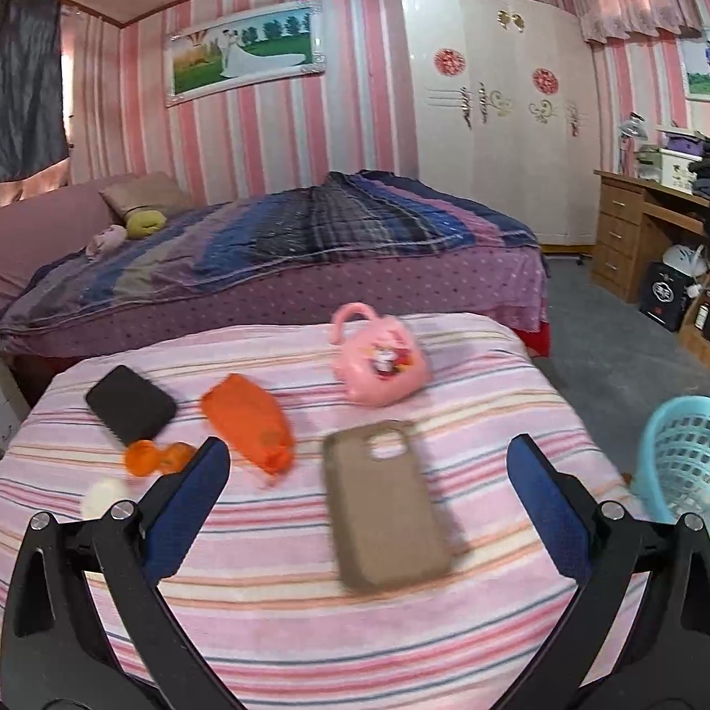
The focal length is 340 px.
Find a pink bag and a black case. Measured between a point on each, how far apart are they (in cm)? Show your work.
Pink bag: at (380, 365), depth: about 29.4 cm
Black case: at (135, 411), depth: about 31.5 cm
Gap in the image plane: about 27.8 cm
Depth gap = 31.5 - 29.4 = 2.1 cm
Distance = sqrt(gap in the image plane^2 + depth gap^2) = sqrt(27.8^2 + 2.1^2) = 27.9 cm
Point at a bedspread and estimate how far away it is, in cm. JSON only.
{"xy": [257, 596], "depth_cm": 17.1}
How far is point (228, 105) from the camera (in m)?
2.06
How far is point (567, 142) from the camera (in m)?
1.88
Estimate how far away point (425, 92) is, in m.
1.70
